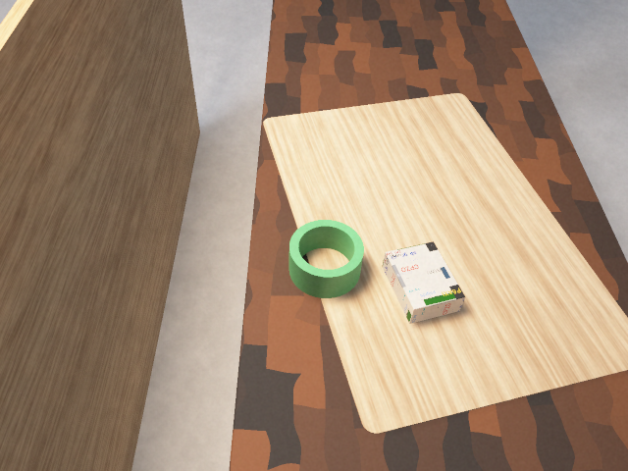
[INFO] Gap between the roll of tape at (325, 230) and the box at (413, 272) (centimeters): 3
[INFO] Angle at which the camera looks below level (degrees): 49
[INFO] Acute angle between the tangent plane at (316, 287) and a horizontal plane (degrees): 90
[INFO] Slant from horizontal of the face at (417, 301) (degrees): 1
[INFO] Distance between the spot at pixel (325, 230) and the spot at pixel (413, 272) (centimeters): 14
